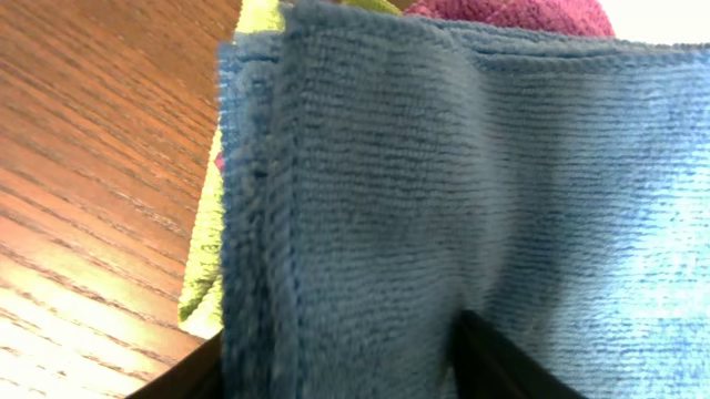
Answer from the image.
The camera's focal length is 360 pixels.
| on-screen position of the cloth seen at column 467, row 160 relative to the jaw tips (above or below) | Above |
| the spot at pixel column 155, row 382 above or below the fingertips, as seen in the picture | Below |
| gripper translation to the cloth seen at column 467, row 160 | Right 2.6 cm / up 4.5 cm / forward 0.6 cm |
